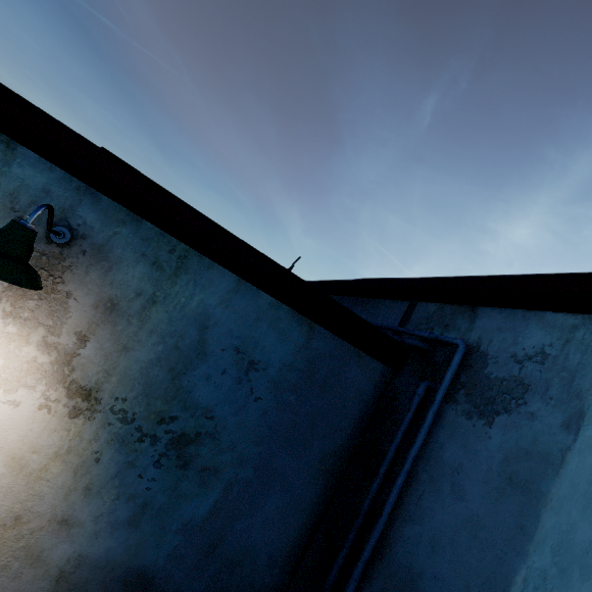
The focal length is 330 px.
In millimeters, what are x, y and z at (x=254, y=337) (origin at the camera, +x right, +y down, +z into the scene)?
(-350, 353, 2777)

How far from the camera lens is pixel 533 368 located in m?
2.12

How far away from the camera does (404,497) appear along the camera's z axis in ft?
7.98

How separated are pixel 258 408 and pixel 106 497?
4.11 ft

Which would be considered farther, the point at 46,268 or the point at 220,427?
the point at 220,427

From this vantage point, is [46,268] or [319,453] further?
[319,453]

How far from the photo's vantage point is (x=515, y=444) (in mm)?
1976

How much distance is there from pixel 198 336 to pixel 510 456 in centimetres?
229

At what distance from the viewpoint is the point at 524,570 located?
64.7 inches

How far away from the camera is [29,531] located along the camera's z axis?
7.59ft

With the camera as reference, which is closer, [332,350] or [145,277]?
[145,277]

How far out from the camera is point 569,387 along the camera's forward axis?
1.89m

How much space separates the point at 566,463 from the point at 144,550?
116 inches

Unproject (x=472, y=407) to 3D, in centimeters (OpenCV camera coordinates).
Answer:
(128, 82, 235)

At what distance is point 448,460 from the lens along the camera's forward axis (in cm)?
229

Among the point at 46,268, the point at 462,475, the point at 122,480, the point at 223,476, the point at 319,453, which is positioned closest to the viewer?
the point at 462,475

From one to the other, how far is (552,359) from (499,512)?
98cm

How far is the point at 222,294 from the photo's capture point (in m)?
2.68

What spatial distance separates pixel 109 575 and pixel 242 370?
1.76 metres

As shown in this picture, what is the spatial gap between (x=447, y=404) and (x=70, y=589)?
3.09 m

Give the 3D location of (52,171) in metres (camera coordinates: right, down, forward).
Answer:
(-1.67, -0.85, 2.29)

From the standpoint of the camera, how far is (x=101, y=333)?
2414 millimetres

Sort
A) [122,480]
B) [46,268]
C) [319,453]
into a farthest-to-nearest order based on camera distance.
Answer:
[319,453], [122,480], [46,268]
